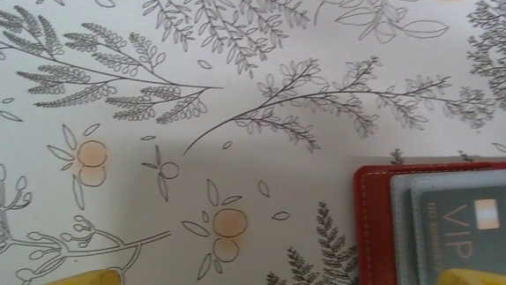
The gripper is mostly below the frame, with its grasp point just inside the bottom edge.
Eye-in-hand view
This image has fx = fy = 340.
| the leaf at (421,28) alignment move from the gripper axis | right 6cm; up 6cm |
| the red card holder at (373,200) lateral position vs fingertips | right 3cm |
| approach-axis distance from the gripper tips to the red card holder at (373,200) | 4cm |
